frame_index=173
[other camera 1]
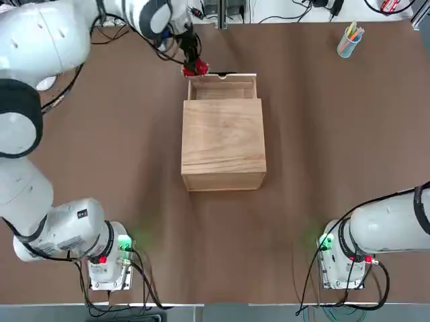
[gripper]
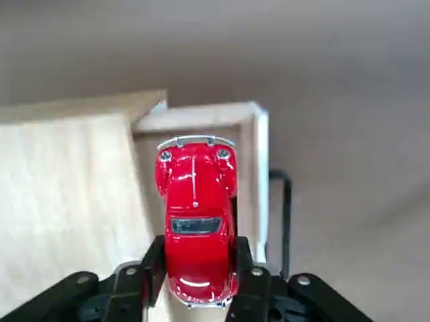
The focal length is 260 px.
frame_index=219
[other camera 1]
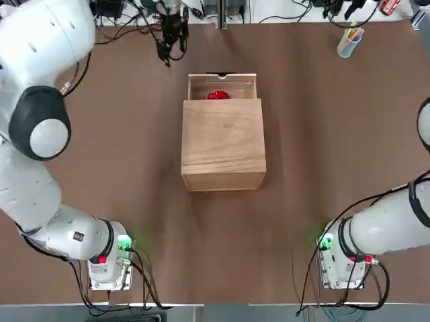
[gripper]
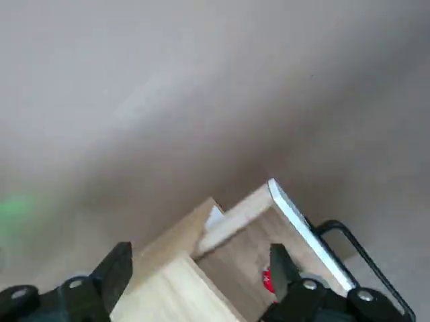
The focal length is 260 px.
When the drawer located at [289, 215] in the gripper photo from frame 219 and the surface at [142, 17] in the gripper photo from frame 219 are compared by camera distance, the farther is the surface at [142, 17] in the gripper photo from frame 219.
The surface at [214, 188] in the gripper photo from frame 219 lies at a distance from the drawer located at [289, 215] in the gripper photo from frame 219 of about 212 mm.
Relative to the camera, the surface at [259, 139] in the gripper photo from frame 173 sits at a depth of 251 mm.
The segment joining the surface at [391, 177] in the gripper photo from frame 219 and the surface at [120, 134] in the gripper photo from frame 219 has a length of 477 mm.
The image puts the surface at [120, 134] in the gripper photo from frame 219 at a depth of 484 mm.
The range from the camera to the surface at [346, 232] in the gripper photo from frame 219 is 317 mm.
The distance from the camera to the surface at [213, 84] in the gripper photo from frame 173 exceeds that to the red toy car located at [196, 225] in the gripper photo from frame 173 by 270 mm.
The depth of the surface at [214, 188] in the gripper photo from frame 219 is 477 mm.
